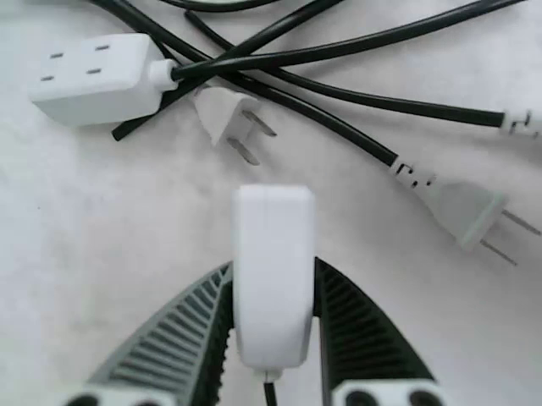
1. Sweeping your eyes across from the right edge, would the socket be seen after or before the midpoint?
After
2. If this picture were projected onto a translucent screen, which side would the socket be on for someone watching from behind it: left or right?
Right
